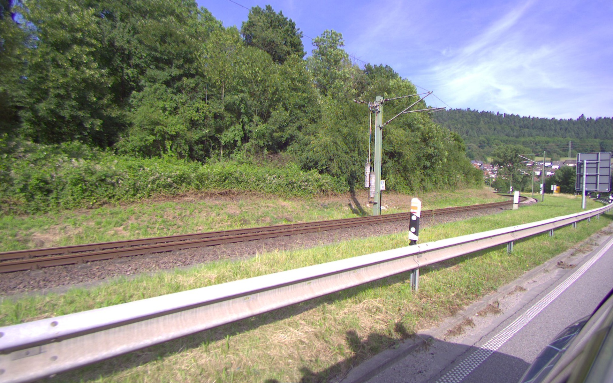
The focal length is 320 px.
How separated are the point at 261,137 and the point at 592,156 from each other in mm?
29248

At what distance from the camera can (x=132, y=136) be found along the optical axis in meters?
28.3

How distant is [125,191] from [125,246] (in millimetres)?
8998

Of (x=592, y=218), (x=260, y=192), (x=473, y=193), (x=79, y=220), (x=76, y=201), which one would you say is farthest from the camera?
(x=473, y=193)

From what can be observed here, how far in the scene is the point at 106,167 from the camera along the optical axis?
15.9 metres

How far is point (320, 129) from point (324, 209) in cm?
1122

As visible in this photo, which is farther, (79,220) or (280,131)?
(280,131)

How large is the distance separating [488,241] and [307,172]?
2041cm

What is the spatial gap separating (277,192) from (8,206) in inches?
542

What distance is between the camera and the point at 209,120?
109ft

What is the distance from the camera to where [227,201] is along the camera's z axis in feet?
60.4

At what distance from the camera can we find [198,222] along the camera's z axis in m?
14.8

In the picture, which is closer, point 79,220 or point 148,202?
point 79,220

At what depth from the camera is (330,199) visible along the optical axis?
25.4m

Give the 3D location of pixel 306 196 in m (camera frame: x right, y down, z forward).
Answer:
(0.34, 0.65, 23.77)

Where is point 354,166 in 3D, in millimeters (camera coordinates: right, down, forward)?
(4878, -1916, 29569)

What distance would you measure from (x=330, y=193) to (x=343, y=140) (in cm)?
656

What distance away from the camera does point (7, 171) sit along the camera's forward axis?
1365 cm

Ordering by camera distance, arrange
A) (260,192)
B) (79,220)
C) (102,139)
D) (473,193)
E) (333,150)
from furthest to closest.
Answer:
1. (473,193)
2. (102,139)
3. (333,150)
4. (260,192)
5. (79,220)

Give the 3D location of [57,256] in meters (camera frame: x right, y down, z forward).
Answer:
(-5.36, 1.44, 6.94)

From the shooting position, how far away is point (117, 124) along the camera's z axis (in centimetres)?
3564

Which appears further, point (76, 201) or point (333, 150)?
point (333, 150)

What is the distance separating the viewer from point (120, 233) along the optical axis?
12095 mm
